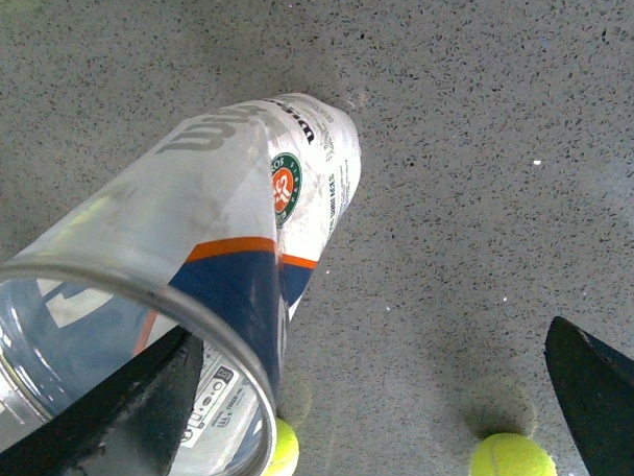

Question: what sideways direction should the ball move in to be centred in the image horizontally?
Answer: left

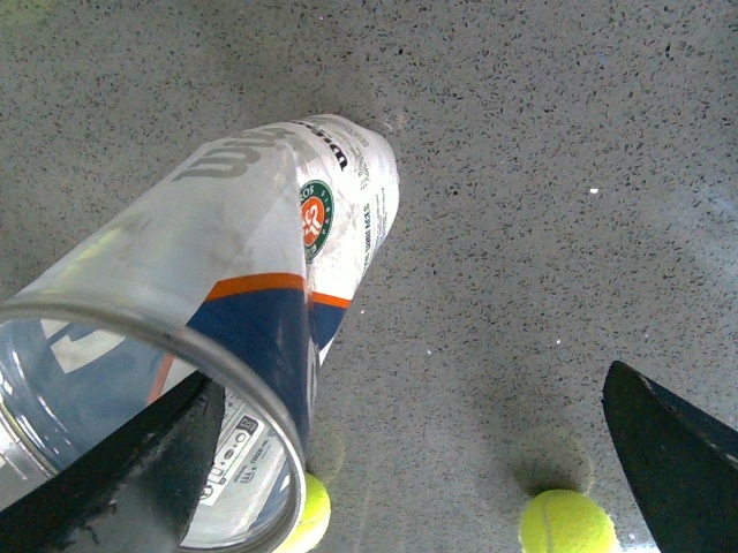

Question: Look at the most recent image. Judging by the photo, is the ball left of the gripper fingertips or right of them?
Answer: right

